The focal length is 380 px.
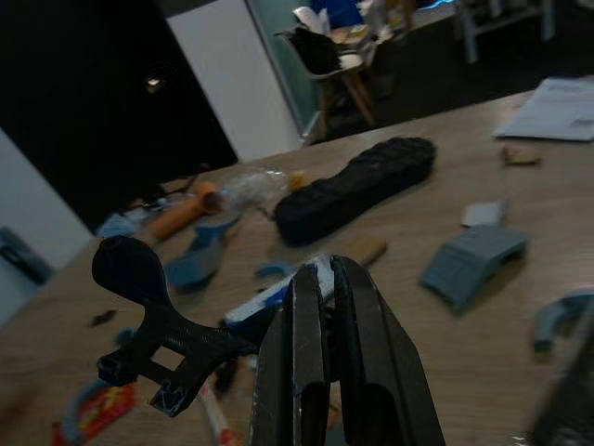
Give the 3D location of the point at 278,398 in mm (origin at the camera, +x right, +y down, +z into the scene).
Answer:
(-3, 32, 67)

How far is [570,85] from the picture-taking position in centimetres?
45.3

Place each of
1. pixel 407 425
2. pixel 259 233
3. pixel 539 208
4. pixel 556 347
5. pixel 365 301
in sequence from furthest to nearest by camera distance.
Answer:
pixel 259 233
pixel 539 208
pixel 556 347
pixel 365 301
pixel 407 425

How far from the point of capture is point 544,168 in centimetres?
36.2

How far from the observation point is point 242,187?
0.533 meters

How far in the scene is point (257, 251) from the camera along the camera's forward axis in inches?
17.18

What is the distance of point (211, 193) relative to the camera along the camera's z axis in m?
0.553

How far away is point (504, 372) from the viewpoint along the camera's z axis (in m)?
0.227

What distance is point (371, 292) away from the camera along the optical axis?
89 millimetres

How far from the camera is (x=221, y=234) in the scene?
46.7 centimetres

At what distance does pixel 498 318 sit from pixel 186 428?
9.36 inches

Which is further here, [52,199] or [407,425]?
[52,199]

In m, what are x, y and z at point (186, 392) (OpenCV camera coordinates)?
(-0.032, 0.050, 0.107)

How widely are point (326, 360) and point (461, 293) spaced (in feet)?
0.755

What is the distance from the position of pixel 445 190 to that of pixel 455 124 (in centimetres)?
14.8

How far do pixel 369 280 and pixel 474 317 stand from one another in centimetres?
20.7

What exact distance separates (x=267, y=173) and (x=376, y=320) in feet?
1.616

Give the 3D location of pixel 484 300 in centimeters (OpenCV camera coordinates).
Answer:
(13.4, 5.9, 27.1)

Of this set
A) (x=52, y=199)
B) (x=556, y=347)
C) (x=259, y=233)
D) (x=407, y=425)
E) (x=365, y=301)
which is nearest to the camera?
(x=407, y=425)

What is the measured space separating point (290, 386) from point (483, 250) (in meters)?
0.253

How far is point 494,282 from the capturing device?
0.278 meters

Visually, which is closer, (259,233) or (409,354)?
(409,354)

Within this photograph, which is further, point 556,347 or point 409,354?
point 556,347
